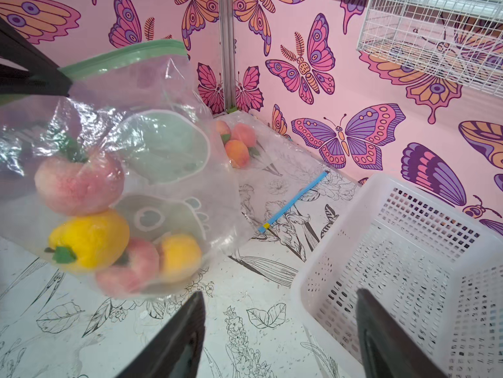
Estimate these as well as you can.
What lateral offset do the fingertips have to make up to be aligned with the reddish peach at x=80, y=189?

Left: 20.6 cm.

does the yellow fruit at x=88, y=242 fall within 20 cm of gripper tips

Nope.

How far into the scene is the reddish peach at x=80, y=189, counting from the camera?

22.5 cm.

